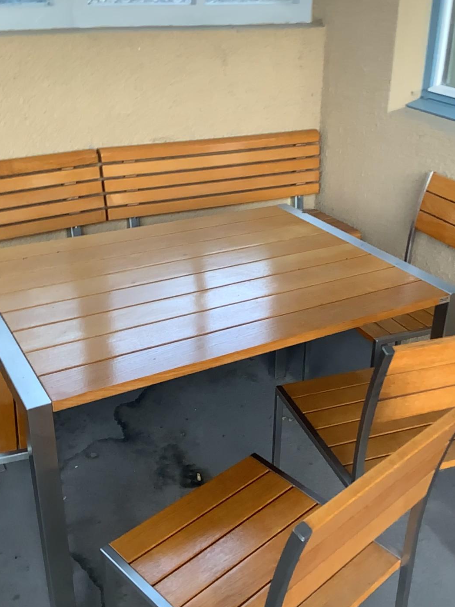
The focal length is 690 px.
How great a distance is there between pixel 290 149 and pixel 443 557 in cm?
200

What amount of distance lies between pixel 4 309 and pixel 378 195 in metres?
1.80

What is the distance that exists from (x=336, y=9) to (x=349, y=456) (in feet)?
6.92

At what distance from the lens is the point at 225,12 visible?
3070 millimetres

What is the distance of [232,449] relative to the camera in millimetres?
2423

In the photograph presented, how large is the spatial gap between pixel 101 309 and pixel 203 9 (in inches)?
72.4

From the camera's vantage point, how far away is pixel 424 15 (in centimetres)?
270

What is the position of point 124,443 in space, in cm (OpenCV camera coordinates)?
(-36, 49, 246)

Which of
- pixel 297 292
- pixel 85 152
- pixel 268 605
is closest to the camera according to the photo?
pixel 268 605

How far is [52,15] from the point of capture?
2765 mm

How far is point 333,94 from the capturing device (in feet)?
10.3

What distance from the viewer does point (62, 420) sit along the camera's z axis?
251 cm

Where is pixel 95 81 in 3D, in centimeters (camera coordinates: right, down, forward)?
(-54, -91, 285)

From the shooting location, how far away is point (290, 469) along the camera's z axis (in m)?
2.36

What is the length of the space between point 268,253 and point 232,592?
1.08m

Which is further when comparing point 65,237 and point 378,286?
point 65,237

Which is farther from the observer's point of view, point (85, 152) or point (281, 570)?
point (85, 152)

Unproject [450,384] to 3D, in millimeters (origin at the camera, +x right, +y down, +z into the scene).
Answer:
(487, 176, 1490)

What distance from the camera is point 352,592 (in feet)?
4.35

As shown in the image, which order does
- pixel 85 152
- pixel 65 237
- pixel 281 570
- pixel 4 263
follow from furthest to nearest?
pixel 85 152
pixel 65 237
pixel 4 263
pixel 281 570

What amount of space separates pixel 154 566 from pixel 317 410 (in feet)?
2.24

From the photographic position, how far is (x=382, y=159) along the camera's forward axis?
2.93 m

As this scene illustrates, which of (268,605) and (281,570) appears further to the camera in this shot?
(268,605)
